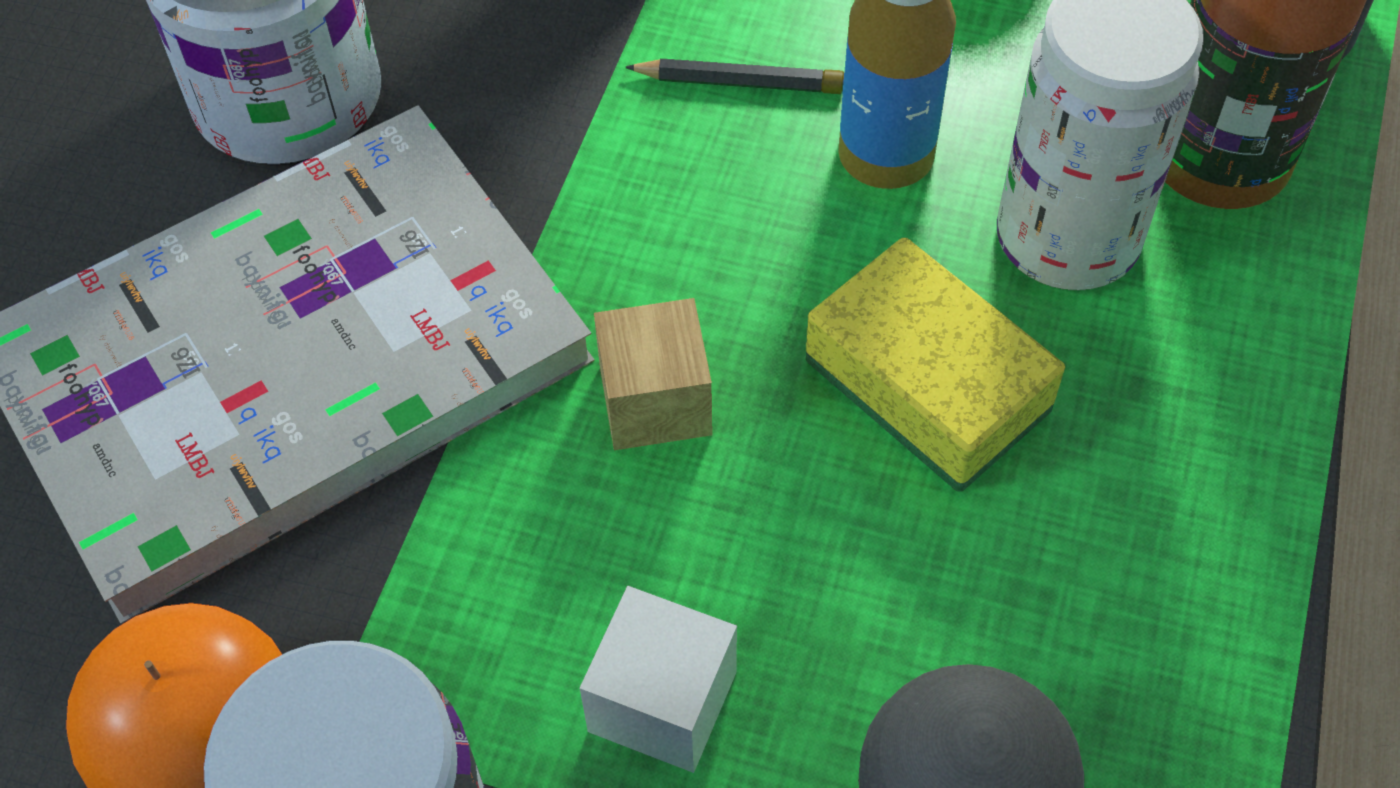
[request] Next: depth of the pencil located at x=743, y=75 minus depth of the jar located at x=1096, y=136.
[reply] 6 in
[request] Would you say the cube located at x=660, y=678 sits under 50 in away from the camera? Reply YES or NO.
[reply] YES
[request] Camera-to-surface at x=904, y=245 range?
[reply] 28 in
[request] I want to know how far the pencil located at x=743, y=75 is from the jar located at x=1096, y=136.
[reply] 8 in
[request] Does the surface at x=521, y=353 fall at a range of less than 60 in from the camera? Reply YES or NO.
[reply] YES
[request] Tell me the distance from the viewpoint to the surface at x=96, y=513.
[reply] 26 in
